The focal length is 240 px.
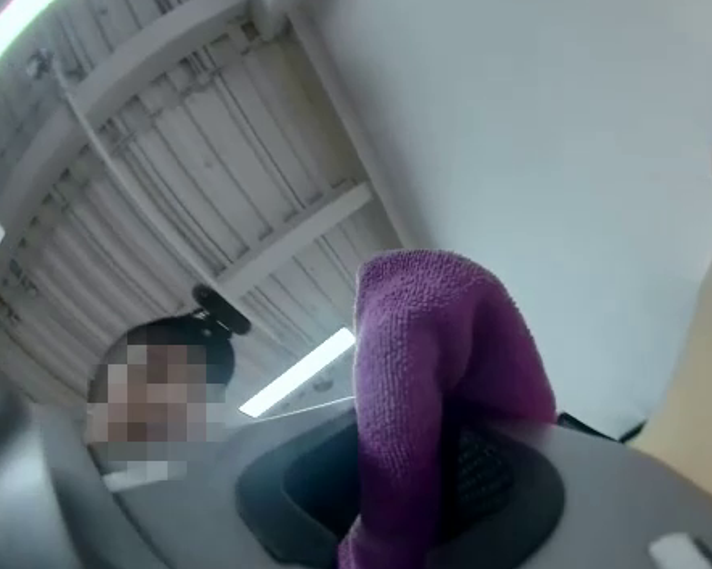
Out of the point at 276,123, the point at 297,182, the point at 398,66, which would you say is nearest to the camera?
the point at 398,66

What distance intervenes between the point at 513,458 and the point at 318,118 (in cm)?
202.1

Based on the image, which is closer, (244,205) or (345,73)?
(345,73)

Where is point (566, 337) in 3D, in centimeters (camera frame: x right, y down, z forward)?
(113.6, 30.9, 101.3)

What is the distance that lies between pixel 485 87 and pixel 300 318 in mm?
2196

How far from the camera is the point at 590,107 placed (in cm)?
34.6

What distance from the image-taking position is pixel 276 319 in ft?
7.32

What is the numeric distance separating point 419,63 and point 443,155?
420mm

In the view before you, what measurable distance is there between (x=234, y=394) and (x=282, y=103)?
8.754ft

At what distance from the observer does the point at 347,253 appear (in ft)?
7.28

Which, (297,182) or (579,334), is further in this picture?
(297,182)

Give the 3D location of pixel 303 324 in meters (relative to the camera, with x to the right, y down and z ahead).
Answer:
(-0.510, 0.387, 2.371)

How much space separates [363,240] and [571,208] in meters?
1.75

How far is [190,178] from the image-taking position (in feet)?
4.89

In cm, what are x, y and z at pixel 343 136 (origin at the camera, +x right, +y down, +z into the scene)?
(-10.9, -97.6, 147.8)

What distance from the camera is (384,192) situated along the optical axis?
1.67 m

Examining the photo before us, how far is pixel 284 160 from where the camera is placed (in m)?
1.67

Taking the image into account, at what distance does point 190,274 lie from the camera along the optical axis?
1.78 meters

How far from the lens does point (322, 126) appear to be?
1633 mm

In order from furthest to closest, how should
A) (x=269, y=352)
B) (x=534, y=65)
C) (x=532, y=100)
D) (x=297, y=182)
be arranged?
1. (x=269, y=352)
2. (x=297, y=182)
3. (x=532, y=100)
4. (x=534, y=65)

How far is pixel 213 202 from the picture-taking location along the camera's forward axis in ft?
5.33

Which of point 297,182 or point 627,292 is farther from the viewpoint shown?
point 297,182

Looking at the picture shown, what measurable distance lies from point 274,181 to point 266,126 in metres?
0.39
